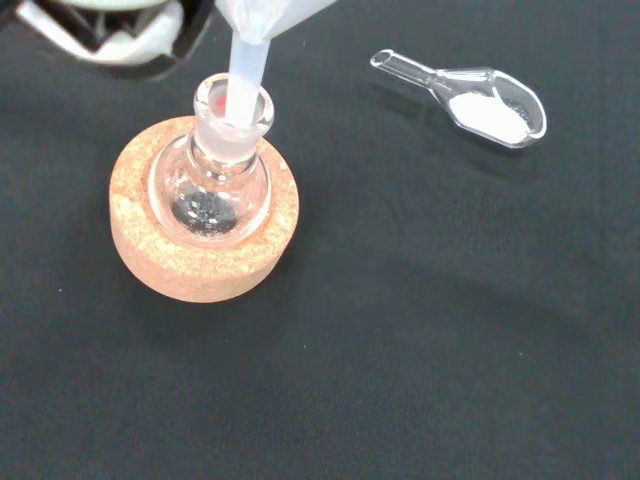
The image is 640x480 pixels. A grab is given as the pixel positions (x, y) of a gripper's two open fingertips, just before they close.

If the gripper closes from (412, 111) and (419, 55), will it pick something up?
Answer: Yes

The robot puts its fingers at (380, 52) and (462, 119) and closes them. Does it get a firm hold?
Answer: No

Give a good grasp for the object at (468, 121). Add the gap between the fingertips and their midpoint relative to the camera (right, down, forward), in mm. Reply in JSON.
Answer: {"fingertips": [[453, 142], [468, 56]], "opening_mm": 66, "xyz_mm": [79, -82, 352]}

